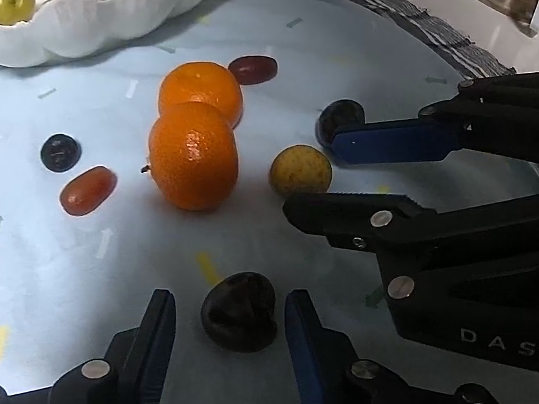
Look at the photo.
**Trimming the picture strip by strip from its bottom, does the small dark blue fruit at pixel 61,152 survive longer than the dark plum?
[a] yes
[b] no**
a

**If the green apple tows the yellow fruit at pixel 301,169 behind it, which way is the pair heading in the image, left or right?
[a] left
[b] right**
a

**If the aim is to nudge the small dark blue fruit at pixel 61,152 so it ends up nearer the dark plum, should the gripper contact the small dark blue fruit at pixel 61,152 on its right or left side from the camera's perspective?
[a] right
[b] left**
b

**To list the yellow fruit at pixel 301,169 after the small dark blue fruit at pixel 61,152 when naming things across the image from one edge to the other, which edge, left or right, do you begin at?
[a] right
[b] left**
b

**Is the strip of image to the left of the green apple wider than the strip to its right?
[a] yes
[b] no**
b

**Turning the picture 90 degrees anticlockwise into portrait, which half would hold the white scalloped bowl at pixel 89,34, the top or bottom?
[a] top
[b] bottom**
b

